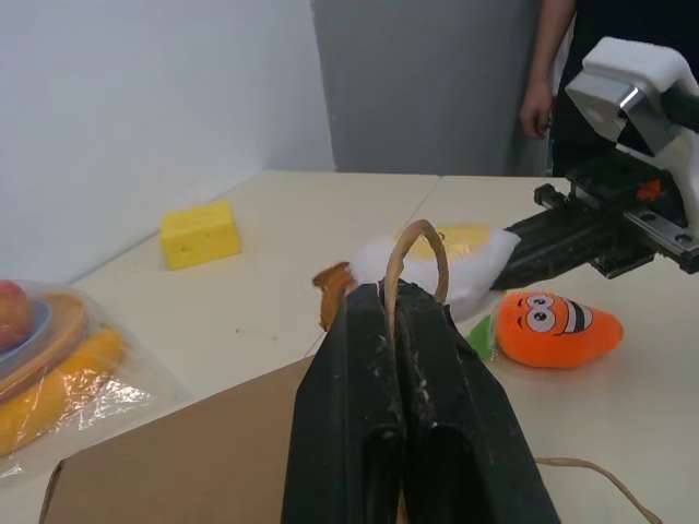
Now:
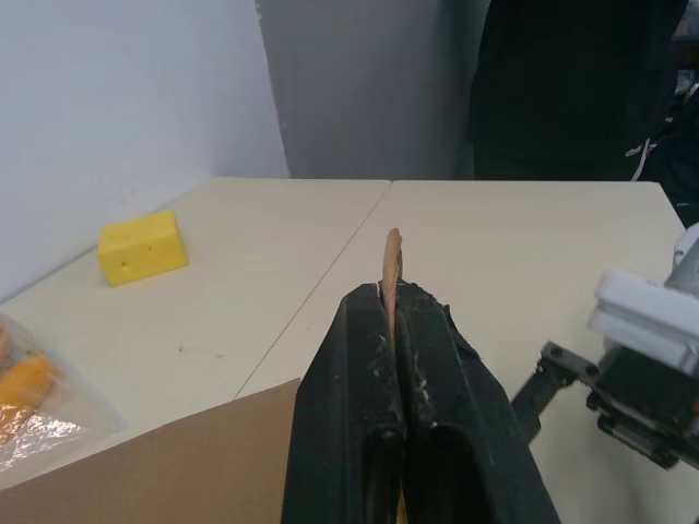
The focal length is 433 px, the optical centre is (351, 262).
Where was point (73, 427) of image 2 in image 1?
[144, 394]
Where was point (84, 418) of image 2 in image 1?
[152, 387]
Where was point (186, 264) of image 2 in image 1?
[240, 251]
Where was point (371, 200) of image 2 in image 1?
[419, 194]
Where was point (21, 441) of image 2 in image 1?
[100, 403]
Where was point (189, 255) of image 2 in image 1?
[243, 243]
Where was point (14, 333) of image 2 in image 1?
[91, 308]
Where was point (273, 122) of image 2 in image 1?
[323, 117]
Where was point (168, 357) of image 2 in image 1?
[226, 336]
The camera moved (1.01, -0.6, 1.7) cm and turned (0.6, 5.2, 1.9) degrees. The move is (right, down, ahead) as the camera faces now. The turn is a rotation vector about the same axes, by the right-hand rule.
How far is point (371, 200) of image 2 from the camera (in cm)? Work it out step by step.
Same point in image 1: (419, 194)
Lens distortion: small
Corrected for the turn = (419, 194) rotated by (-0.6, -5.2, -1.9) degrees = (377, 198)
Parallax in x = 377 - 371 = 6 px, too small to triangulate
Depth: about 67.9 cm
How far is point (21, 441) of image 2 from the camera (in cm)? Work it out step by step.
Same point in image 1: (100, 403)
Lens distortion: too large to triangulate
Depth: about 33.1 cm
